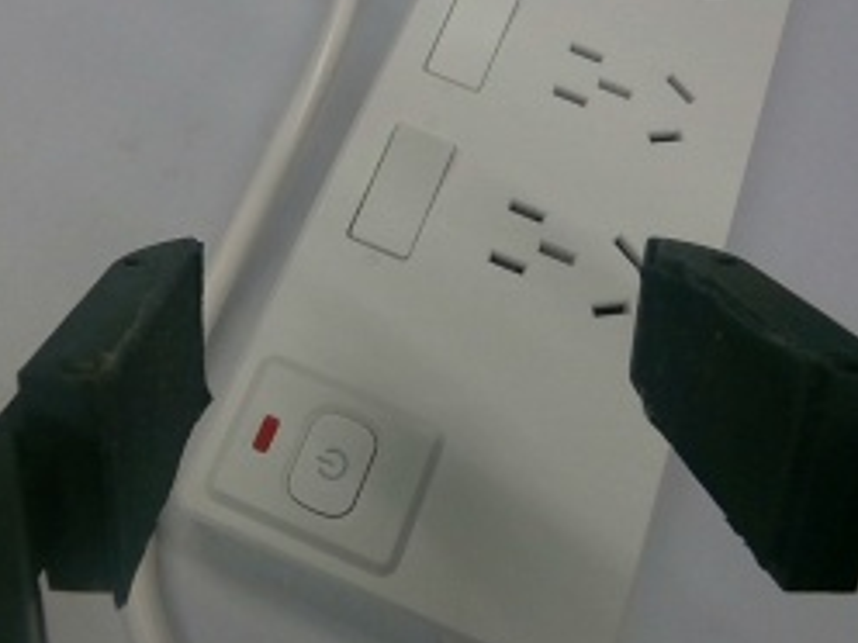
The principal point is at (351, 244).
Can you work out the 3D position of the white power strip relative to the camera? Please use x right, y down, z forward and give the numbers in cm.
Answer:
(1.4, 4.0, 14.3)
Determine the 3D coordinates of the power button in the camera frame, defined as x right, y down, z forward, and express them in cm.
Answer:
(-0.3, 4.1, 14.1)
